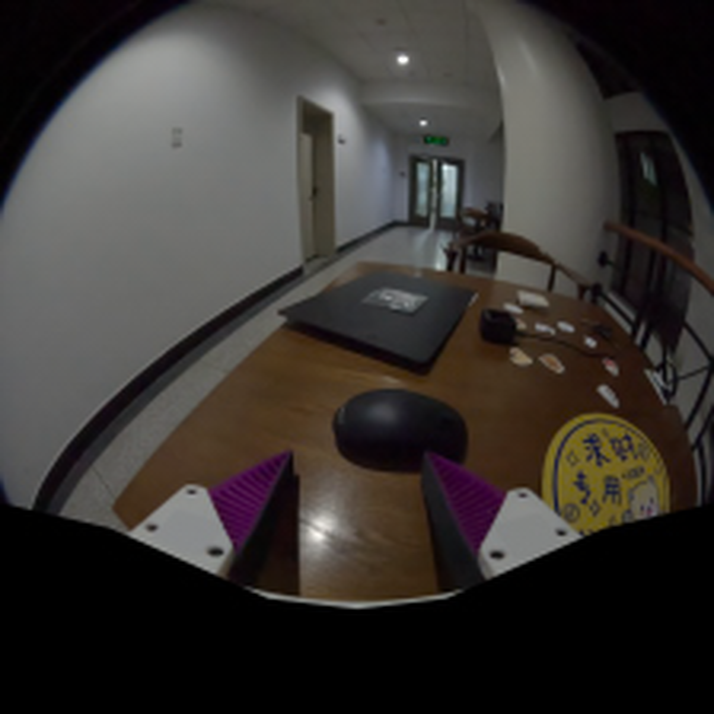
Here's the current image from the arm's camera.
Does the point at 412,568 appear deeper in the image than the point at 390,148? Write 1 for yes and 0 for no.
0
What's the depth of the point at 444,189 in this frame? Round it. Spell it out.
five hundred seventy-two centimetres
What's the range from the camera to the point at 479,269? Round it. Spell it out.
three hundred seventy-four centimetres
Depth reading at the point at 415,224? Round it. Spell it out.
six hundred forty-nine centimetres
What's the distance to the point at 457,476 from the camera position? Round it. Spell it out.
twelve centimetres
